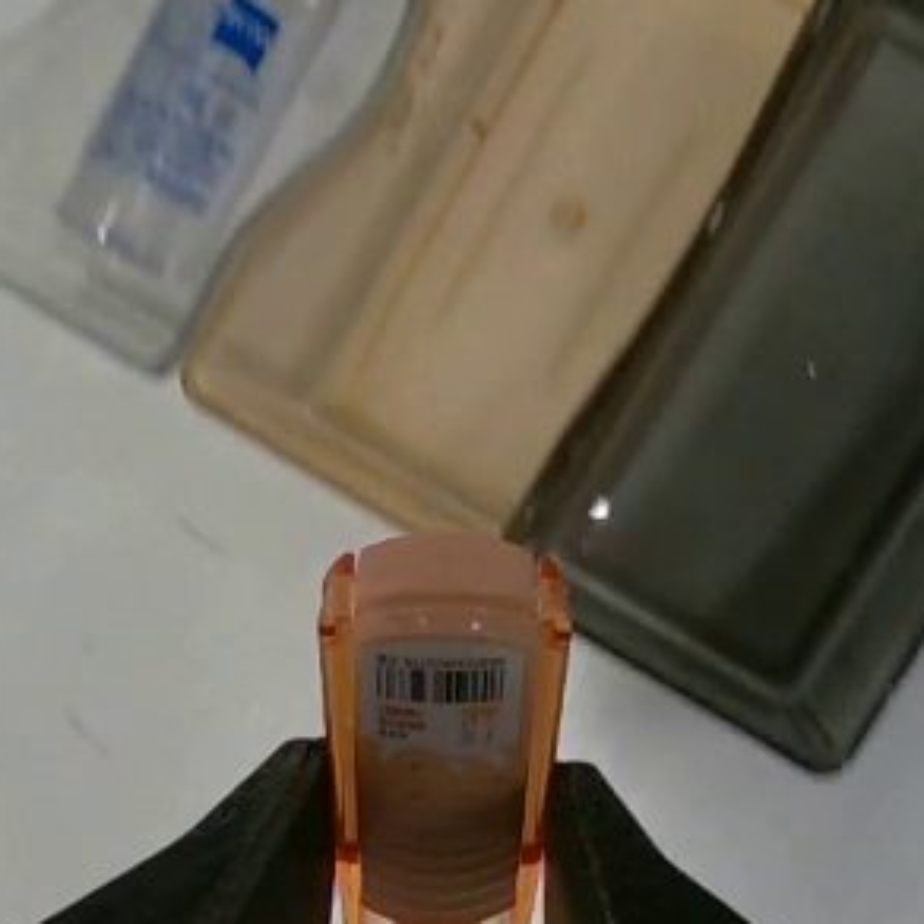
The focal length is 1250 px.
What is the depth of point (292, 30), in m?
0.301
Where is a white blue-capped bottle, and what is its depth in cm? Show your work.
Position in the image: (229, 39)
Edges: (149, 26), (291, 95)
Apparent size = √((291 − 149)² + (95 − 26)²) = 158 px
True size ≈ 3.7 cm
Depth = focal length × true size ÷ apparent size = 1250 × 3.7 ÷ 158 = 29.3 cm
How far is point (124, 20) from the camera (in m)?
0.294
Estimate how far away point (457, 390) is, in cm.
31.4
